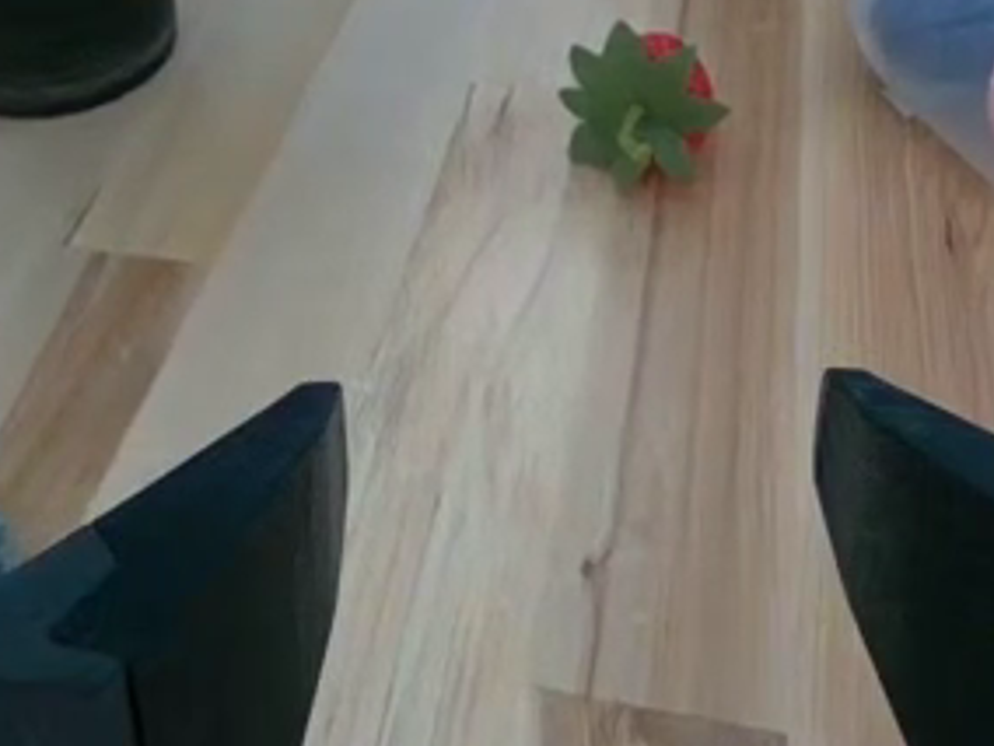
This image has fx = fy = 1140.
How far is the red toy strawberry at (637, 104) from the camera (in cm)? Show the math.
True span ≈ 3.5 cm
Edges: (603, 168), (674, 35)
Apparent span = √((674 − 603)² + (168 − 35)²) = 151 px
Distance from the camera = focal length × true span ÷ apparent span = 1140 × 3.5 ÷ 151 = 26.4 cm
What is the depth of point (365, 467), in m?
0.221
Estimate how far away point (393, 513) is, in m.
0.213
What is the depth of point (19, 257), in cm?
26.8
